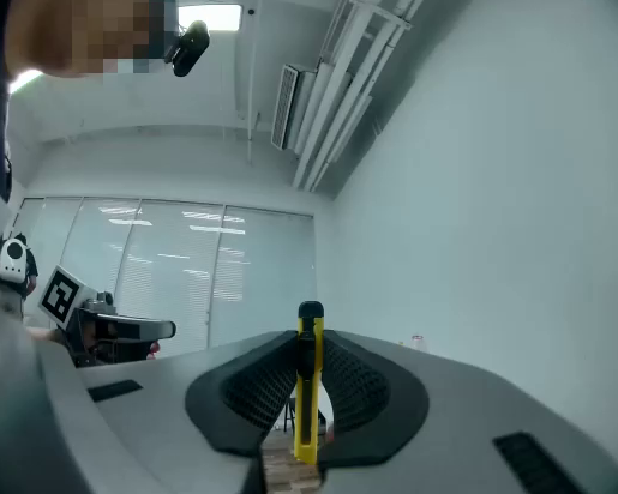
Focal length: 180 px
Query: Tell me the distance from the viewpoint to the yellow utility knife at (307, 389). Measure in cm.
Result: 9.8
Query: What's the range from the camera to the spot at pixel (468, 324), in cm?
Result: 63.3
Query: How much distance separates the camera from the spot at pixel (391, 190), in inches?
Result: 50.8
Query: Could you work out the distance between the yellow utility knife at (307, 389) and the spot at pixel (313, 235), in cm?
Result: 219.4
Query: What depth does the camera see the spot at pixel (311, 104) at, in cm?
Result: 138.7
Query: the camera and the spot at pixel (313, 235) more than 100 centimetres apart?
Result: Yes
